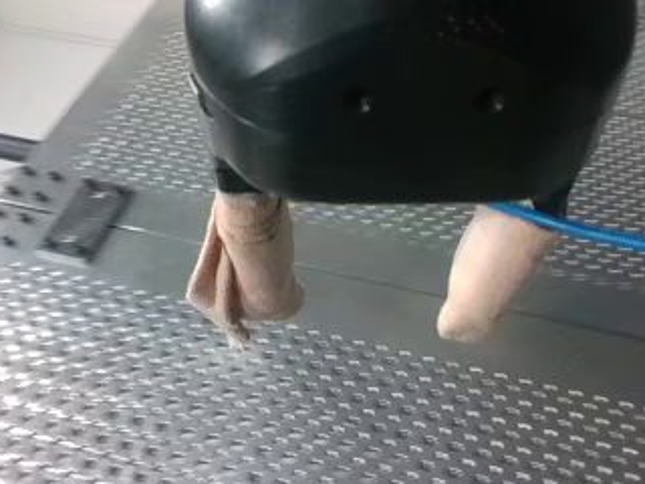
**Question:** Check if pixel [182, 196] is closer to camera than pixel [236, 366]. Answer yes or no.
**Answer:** no

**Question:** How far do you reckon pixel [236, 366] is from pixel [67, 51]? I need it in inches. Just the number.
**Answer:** 53.9

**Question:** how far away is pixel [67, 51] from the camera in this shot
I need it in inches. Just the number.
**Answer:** 63.2

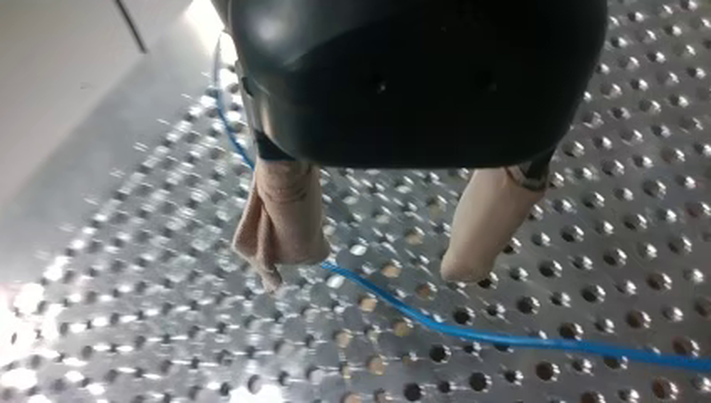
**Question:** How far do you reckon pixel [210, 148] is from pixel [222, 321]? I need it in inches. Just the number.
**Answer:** 4.0

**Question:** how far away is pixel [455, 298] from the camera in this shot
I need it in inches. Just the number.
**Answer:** 9.2

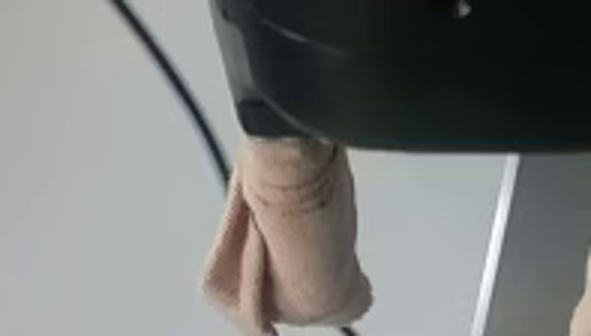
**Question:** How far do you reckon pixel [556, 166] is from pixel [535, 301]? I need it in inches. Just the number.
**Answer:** 2.4

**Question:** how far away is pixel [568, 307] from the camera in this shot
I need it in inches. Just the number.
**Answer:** 13.1

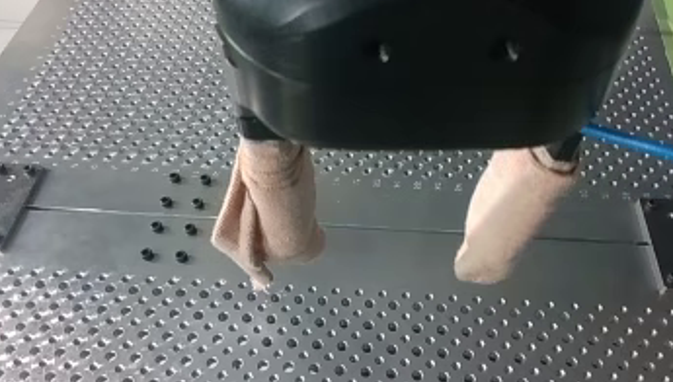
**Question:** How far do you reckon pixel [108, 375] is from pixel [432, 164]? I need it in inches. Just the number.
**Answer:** 13.8

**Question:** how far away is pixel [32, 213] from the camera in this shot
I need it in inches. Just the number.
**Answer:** 22.6

